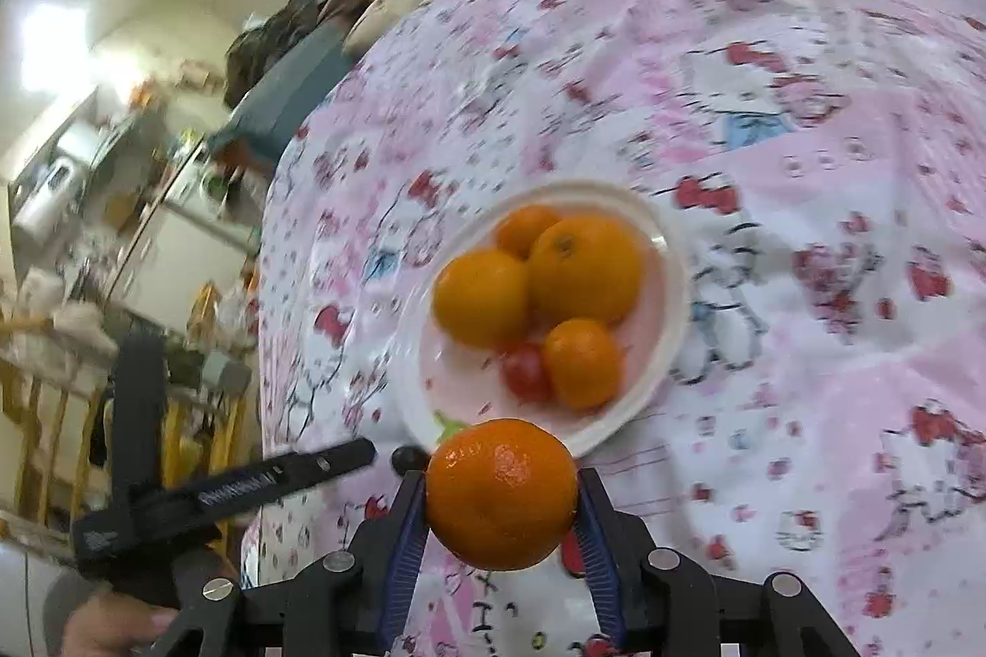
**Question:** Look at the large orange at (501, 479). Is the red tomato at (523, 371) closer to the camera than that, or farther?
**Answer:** farther

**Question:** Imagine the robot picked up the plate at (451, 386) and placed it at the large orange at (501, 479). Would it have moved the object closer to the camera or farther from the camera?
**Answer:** closer

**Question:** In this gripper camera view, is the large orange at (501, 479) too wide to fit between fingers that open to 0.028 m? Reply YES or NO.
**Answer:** YES

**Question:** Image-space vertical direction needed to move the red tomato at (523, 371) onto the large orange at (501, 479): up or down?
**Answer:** down

